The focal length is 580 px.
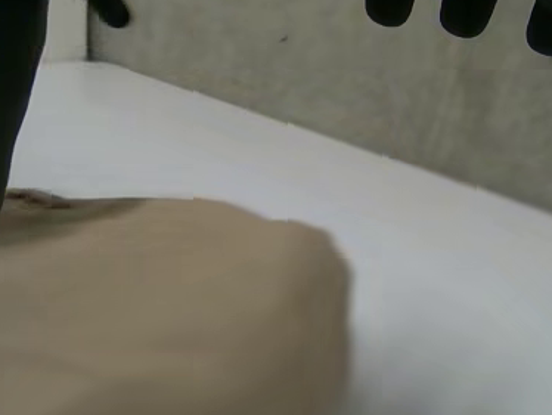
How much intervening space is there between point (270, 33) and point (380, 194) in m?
0.29

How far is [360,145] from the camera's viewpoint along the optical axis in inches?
27.20

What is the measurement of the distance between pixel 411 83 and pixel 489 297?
1.022ft

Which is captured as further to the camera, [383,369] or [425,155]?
[425,155]

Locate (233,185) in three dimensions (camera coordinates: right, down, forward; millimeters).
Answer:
(-36, -19, 511)

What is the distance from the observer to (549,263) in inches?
18.21

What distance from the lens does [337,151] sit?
26.05 inches

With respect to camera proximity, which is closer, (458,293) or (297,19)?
(458,293)

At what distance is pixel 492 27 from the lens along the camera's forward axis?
573mm

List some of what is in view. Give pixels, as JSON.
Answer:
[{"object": "tan garment", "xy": [67, 412]}]

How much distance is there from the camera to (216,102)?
0.79 m

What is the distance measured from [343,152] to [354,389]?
0.40 metres

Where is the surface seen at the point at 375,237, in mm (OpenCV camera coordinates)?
(79, 24, 459)

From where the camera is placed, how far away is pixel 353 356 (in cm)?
31.2

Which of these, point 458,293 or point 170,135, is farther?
point 170,135

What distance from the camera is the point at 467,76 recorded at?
0.60 m

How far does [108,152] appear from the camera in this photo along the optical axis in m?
0.54

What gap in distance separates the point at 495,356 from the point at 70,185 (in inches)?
13.24
